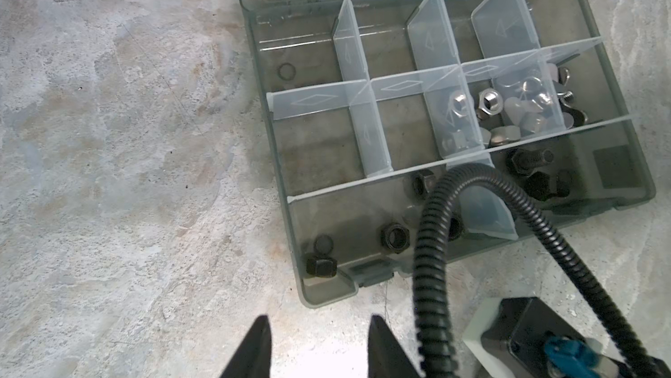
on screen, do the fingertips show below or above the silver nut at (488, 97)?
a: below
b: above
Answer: a: below
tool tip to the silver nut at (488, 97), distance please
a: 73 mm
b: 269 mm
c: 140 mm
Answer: b: 269 mm
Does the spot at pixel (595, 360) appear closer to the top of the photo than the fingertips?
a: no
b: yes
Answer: a: no
